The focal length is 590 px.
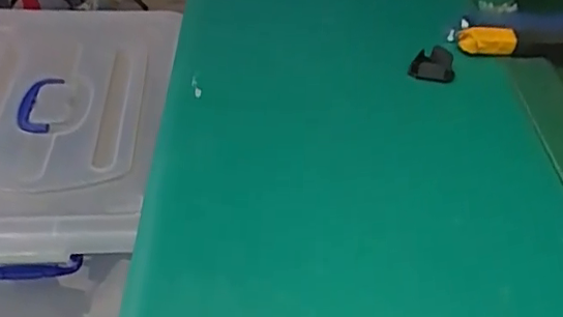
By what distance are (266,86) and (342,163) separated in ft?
0.55

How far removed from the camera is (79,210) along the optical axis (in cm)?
85.3

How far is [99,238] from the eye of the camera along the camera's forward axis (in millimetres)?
826

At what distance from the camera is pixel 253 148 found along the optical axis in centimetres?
102.9

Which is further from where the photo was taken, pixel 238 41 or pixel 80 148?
pixel 80 148

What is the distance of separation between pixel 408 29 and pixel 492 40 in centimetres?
24.9

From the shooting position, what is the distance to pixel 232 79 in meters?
0.90

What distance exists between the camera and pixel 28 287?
107.6cm

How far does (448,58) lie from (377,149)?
0.34 metres

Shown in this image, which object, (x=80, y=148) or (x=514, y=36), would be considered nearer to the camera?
(x=514, y=36)

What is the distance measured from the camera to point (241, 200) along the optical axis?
3.597 feet

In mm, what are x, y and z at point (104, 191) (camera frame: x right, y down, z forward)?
(-267, 49, 887)

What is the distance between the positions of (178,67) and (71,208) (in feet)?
0.87

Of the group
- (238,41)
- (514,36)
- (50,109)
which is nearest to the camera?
(514,36)

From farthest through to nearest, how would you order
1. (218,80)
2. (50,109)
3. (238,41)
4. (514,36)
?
(50,109) → (218,80) → (238,41) → (514,36)

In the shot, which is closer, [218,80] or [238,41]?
[238,41]

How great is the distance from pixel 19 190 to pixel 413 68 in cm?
62.1

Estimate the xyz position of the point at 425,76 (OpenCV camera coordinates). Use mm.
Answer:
(129, -74, 528)

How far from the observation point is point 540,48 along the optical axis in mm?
562

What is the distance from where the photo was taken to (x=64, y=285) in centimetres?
107.7

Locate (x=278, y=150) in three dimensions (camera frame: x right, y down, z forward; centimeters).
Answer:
(-0.4, -1.3, 99.6)

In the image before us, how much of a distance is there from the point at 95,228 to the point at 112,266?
0.23 meters

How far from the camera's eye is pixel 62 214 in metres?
0.85
